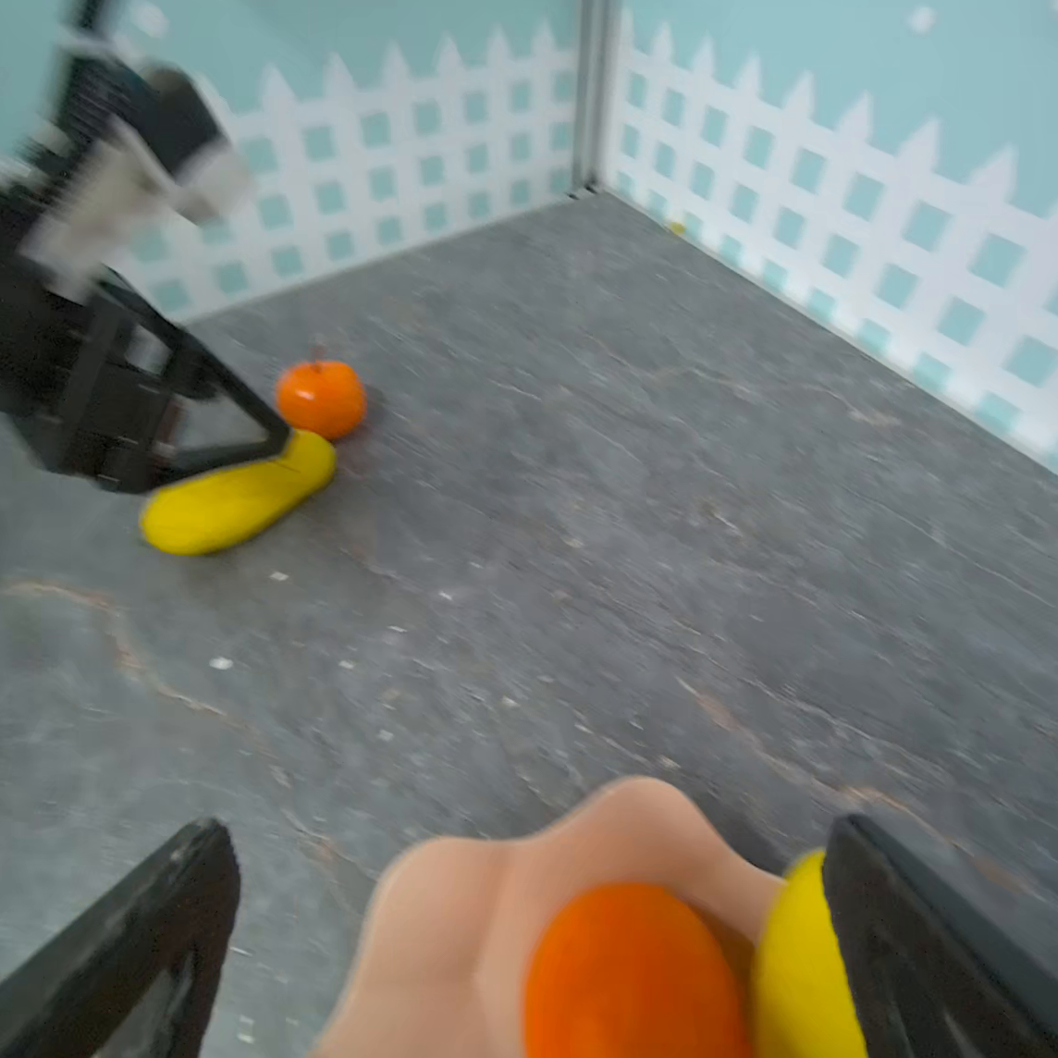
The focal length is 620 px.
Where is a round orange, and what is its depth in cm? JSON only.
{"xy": [633, 992], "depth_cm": 19.6}
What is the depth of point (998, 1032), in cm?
6.2
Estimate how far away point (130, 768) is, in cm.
32.0
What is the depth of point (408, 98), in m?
0.643
